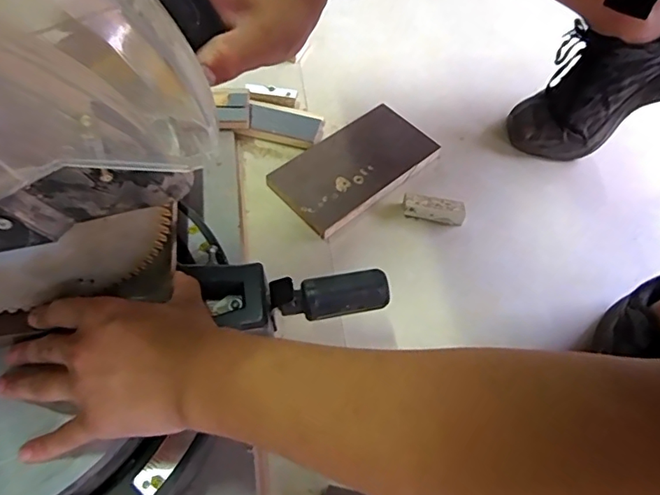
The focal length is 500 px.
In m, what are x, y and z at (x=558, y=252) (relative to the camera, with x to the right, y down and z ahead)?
(0.274, 0.005, 0.583)

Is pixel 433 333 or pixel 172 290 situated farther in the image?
pixel 433 333

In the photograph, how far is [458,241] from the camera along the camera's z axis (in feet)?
1.898

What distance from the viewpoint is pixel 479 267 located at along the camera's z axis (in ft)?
1.852

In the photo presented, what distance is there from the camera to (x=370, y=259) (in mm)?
545

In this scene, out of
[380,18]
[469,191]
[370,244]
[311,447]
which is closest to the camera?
[311,447]

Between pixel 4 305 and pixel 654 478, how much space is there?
1.305 ft

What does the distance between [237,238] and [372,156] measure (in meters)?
0.196

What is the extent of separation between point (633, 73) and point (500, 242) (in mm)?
249

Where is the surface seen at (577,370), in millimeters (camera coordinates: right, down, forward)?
(94, 46, 187)

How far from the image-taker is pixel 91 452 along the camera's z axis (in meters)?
0.348

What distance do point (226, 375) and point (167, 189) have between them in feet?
0.339

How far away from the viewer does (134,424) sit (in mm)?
309

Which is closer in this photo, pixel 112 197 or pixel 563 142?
pixel 112 197

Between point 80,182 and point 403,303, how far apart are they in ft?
1.147

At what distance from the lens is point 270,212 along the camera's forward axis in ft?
1.887

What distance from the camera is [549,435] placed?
0.572 feet

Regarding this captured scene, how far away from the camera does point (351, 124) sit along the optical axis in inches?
25.69

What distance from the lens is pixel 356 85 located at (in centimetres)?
69.4

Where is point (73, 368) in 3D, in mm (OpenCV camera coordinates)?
(-157, 73, 314)

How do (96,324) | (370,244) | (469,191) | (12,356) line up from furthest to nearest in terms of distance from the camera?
(469,191) > (370,244) > (12,356) > (96,324)
